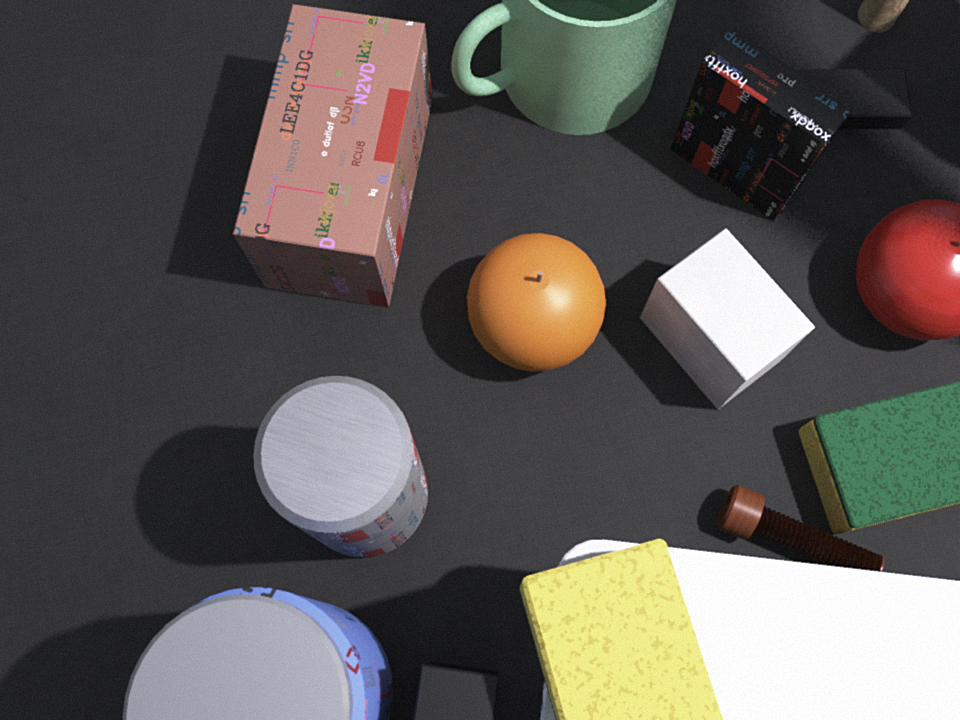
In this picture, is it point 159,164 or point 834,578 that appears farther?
point 159,164

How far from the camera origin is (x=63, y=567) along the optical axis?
20.45 inches

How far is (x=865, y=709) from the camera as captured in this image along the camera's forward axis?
0.41 meters

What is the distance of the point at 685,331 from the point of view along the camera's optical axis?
1.669ft

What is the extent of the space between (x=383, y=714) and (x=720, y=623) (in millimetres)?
158

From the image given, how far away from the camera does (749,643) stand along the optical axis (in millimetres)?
413

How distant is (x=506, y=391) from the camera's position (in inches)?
21.42

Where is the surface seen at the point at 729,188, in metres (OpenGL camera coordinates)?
(0.143, 0.098, -0.574)

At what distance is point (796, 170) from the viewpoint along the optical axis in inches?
20.32

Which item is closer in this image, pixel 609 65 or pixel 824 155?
pixel 609 65

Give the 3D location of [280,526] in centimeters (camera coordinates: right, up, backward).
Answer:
(-10.4, -8.7, -52.5)

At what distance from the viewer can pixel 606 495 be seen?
528mm

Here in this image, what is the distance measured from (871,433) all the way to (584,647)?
0.21m

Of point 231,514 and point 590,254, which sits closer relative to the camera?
point 231,514

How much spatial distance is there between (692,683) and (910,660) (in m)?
0.10

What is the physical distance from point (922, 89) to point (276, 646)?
48.5 cm

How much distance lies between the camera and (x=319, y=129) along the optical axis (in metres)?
0.50
